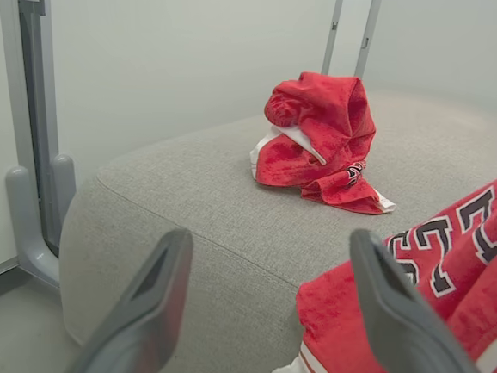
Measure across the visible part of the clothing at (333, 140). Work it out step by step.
Real size ≈ 13.0 cm
Edges: (317, 200), (351, 77)
Size in the image = √((351 − 317)² + (200 − 77)²) = 128 px
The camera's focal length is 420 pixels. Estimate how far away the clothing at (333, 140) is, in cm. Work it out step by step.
Distance from the camera = focal length × real size ÷ size in the image = 420 × 13.0 ÷ 128 = 42.7 cm
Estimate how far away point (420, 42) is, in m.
1.33
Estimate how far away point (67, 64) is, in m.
0.67
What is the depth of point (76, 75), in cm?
69.0
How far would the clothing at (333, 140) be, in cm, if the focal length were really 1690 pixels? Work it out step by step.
Distance from the camera = focal length × real size ÷ size in the image = 1690 × 13.0 ÷ 128 = 171.6 cm
